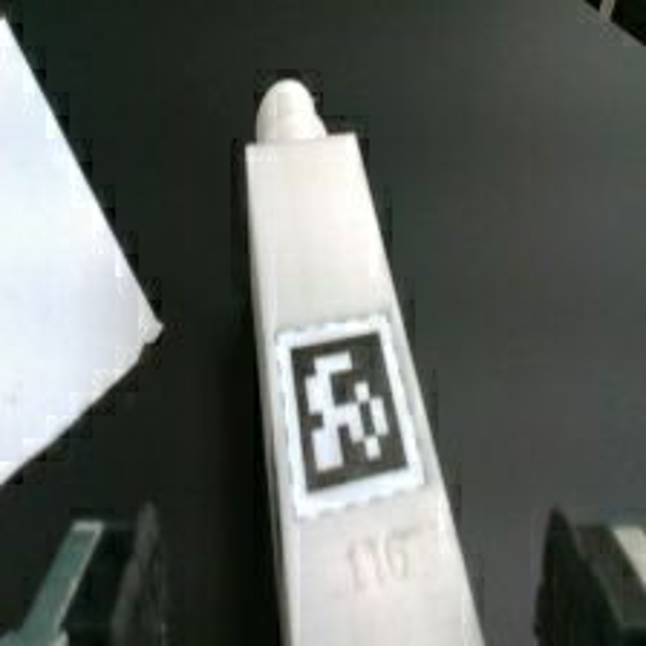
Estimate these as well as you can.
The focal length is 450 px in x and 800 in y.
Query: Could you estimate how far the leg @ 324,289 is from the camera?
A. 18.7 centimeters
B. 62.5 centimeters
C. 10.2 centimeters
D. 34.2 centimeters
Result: C
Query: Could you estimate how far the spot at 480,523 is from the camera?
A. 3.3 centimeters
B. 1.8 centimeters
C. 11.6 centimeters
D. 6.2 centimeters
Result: C
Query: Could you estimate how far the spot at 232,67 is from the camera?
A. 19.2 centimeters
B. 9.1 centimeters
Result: A
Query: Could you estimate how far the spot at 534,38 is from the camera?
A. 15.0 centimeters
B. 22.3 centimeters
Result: B
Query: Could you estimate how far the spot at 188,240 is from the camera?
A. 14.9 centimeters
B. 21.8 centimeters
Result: A
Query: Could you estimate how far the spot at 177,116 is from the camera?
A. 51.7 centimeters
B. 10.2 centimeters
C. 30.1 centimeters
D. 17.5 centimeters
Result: D
